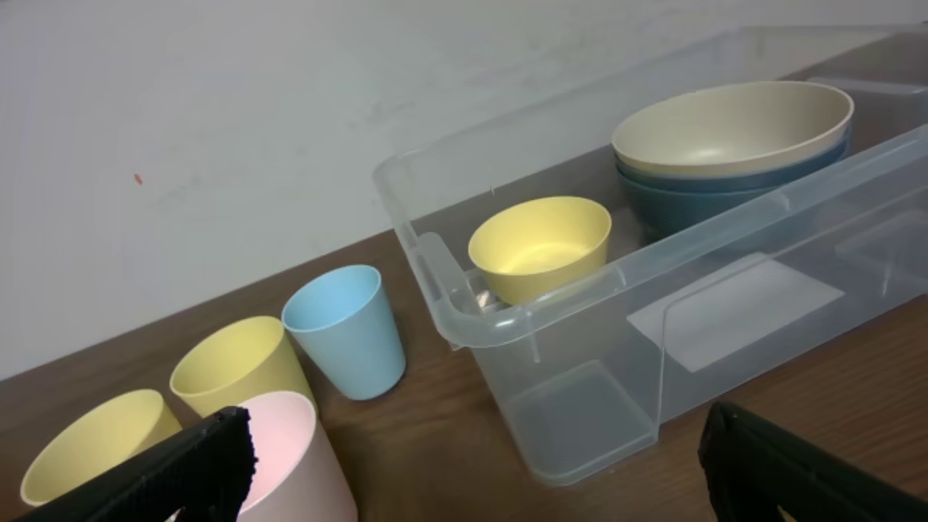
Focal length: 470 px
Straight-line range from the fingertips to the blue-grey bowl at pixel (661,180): thirty centimetres.
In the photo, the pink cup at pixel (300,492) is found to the left of the gripper.
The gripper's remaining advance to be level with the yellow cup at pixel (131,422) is sixteen centimetres.
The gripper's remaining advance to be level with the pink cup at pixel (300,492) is eight centimetres.
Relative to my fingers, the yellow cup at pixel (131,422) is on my left.
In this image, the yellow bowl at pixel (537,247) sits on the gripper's right.
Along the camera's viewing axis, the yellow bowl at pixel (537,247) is forty-five centimetres out.
